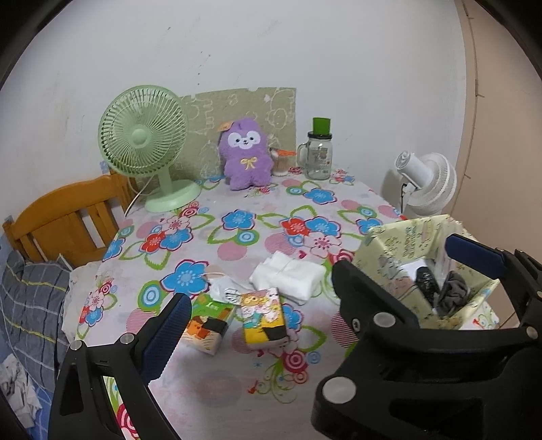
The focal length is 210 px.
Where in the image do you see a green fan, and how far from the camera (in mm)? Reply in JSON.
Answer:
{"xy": [143, 142], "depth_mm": 337}

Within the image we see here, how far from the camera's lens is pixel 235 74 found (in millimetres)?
476

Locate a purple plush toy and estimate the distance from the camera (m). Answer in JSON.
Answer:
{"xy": [245, 152], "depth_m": 0.523}

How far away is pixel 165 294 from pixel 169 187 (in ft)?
1.128

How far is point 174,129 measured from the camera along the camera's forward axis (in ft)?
1.192

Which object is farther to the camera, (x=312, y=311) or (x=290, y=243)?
(x=290, y=243)

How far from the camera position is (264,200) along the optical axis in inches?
19.77

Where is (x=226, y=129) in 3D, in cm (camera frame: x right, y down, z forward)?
(-13.4, -31.0, 53.5)

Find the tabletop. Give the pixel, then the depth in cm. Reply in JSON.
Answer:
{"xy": [236, 243], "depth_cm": 37.7}

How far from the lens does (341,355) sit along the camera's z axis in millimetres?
207

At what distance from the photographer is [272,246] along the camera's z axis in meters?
0.368

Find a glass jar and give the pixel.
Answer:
[318,159]

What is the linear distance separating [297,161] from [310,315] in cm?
55.8

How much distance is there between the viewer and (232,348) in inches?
8.68

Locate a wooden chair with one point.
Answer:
[68,217]

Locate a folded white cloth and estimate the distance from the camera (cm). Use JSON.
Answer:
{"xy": [288, 275], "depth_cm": 27.4}

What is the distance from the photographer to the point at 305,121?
61.8cm

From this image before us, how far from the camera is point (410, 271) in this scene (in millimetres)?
287

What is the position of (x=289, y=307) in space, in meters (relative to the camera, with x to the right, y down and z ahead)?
(0.022, 0.095, 0.267)

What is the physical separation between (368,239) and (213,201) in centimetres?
39.5

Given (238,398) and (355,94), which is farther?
(355,94)

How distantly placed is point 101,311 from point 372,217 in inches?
22.45

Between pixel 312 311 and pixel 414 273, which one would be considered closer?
pixel 312 311
